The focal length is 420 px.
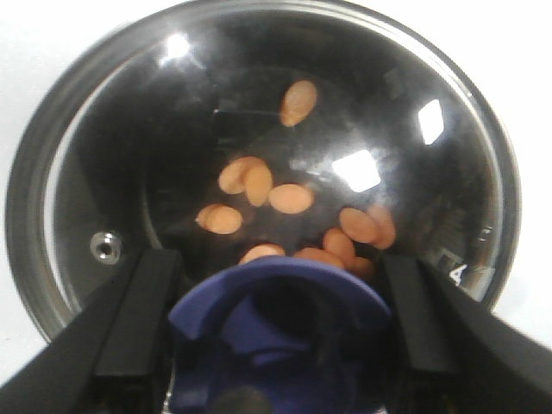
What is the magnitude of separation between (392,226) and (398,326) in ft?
0.530

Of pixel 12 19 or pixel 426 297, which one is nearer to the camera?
pixel 426 297

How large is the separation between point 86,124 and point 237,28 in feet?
0.288

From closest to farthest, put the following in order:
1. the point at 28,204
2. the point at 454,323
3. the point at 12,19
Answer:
the point at 454,323, the point at 28,204, the point at 12,19

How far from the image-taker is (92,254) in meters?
0.224

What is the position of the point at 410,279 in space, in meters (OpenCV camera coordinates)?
(0.032, 0.022, 0.103)

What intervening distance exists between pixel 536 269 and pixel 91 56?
269 mm

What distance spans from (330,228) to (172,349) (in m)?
0.162

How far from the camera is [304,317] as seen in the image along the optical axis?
0.097m

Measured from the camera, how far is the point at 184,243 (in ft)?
0.806

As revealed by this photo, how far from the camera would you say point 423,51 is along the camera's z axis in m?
0.216

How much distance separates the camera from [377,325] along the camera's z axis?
0.094 m

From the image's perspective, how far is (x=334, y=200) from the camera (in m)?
0.243

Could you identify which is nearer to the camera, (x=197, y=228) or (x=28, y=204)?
(x=28, y=204)

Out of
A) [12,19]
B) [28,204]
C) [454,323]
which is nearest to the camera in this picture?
[454,323]

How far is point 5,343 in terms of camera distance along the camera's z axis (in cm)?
25.3

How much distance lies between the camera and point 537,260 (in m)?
0.253

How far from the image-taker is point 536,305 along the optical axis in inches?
10.19

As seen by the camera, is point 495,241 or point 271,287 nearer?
point 271,287

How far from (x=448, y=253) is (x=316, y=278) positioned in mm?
172

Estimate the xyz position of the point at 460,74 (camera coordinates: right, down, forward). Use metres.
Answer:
(0.094, -0.059, 0.220)

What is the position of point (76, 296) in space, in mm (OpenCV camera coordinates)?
(-100, 53, 215)

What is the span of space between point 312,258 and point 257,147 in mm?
71
